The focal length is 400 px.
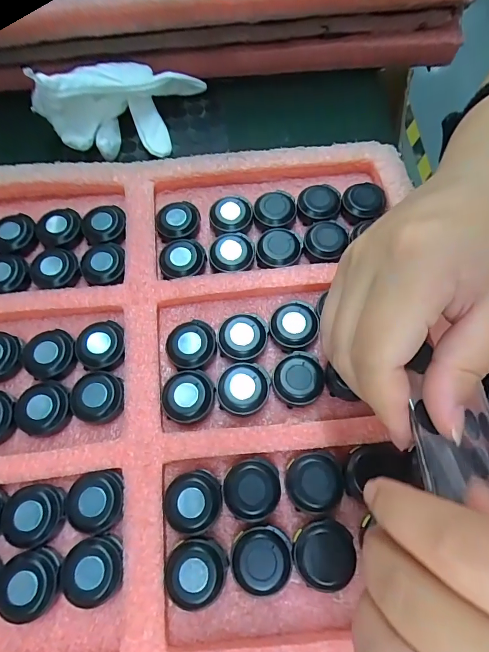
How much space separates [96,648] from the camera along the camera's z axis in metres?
0.19

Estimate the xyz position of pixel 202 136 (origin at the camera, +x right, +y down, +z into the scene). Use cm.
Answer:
(-3.5, -16.0, 33.4)

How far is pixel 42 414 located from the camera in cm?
21.9

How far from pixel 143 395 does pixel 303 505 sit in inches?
4.06

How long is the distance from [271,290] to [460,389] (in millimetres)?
131

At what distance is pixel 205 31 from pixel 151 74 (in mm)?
53

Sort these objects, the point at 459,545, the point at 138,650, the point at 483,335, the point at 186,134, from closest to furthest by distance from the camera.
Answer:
the point at 459,545
the point at 483,335
the point at 138,650
the point at 186,134

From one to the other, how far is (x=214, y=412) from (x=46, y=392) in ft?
0.31

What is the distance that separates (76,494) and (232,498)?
8.0 centimetres

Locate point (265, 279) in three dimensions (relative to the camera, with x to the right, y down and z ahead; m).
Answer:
(0.013, -0.029, 0.249)

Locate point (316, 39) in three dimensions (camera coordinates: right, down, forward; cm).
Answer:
(5.9, -23.7, 32.7)

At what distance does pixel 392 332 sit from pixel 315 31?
305 mm

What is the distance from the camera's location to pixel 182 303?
253 mm

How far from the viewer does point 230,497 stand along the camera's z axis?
20.3 cm

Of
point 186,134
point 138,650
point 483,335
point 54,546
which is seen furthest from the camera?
point 186,134

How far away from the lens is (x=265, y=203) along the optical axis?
272 mm

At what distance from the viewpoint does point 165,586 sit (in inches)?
7.38

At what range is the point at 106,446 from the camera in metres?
0.21

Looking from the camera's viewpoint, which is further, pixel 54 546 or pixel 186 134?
pixel 186 134

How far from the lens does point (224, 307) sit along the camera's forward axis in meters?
0.25

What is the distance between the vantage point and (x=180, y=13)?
0.29 metres

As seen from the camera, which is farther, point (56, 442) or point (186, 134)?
point (186, 134)
